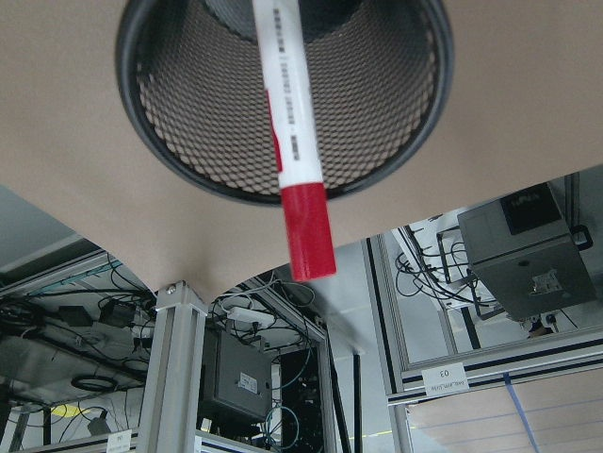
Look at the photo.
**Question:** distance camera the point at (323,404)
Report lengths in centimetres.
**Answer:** 218.9

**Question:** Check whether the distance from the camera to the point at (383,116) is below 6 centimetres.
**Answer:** no

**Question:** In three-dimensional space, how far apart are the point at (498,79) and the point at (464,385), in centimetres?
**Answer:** 71.8

